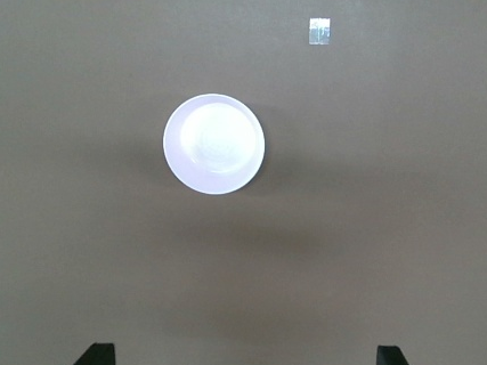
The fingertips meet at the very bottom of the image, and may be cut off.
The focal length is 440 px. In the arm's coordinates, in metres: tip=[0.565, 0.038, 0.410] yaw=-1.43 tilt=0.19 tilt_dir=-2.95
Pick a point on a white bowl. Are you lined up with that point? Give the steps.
White bowl: at (212, 135)
Where the gripper would land: (264, 148)
Error right in the image ≈ -0.066 m
Error up in the image ≈ 0.013 m
Image right, in the arm's axes = (cos(yaw), sin(yaw)) = (cos(-1.43), sin(-1.43)) = (0.140, -0.990)
Image up, in the arm's axes = (-sin(yaw), cos(yaw)) = (0.990, 0.140)
Move = error right × image right + error up × image up = -0.066 × (0.140, -0.990) + 0.013 × (0.990, 0.140) = (0.004, 0.067) m
New position = tip + move = (0.565, 0.038) + (0.004, 0.067) = (0.569, 0.105) m
Length of the move = √(0.004² + 0.067²) = 0.067 m
Lined up (within 0.02 m)? 0.067 ≥ 0.02, so no
